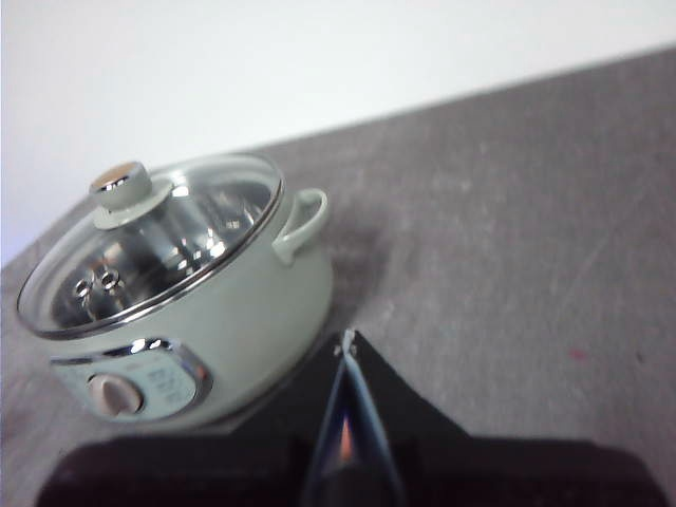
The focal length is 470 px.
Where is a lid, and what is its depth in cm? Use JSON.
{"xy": [163, 227], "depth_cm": 38.7}
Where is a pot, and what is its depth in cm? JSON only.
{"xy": [184, 296], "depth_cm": 31.8}
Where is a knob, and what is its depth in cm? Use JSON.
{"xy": [116, 396], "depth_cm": 33.2}
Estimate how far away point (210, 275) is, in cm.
32.5
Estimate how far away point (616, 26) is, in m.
0.66
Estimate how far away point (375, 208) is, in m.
0.58
